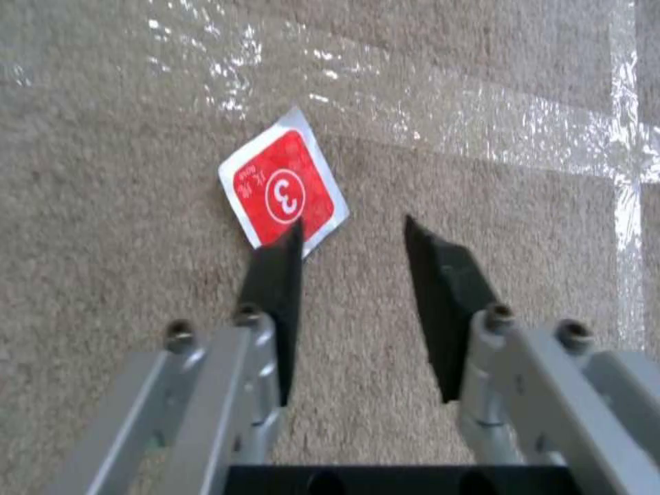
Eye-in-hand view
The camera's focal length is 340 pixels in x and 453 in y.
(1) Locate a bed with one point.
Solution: can't see any bed
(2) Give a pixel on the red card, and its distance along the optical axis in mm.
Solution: [283, 188], 184 millimetres
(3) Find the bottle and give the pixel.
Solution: no bottle in this image
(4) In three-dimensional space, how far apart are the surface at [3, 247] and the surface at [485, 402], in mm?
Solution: 182 millimetres
